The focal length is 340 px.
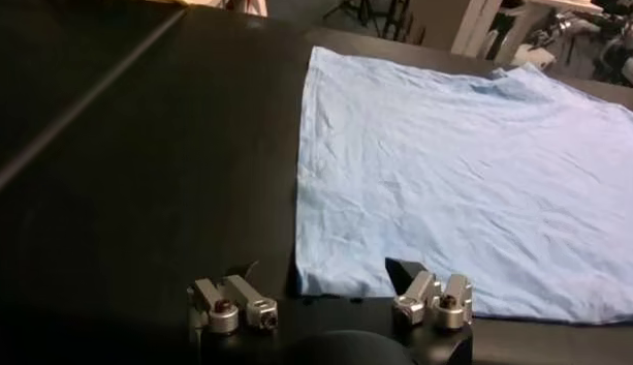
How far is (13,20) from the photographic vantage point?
1.521 ft

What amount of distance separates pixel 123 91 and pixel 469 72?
1.758ft

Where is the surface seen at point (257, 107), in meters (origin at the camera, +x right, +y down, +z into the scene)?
(-0.071, -0.090, 0.406)

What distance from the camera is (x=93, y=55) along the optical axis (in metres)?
0.431

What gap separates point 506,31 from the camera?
223.5cm

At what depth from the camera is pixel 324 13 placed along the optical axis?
3340 mm

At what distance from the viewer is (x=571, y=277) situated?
28.2 centimetres

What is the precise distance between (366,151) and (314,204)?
0.101 m

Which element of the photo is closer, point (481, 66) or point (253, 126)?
point (253, 126)

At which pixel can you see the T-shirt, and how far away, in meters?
[466,171], 0.370 meters

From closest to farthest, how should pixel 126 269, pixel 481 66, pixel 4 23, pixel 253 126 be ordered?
pixel 126 269
pixel 253 126
pixel 4 23
pixel 481 66

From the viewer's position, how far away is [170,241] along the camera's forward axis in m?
0.253

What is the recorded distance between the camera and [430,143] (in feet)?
1.313

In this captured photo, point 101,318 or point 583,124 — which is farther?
point 583,124

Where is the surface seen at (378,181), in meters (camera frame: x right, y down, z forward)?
(0.061, -0.001, 0.334)

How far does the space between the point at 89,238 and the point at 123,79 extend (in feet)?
0.782

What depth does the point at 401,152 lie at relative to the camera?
1.235 feet

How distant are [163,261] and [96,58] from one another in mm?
331
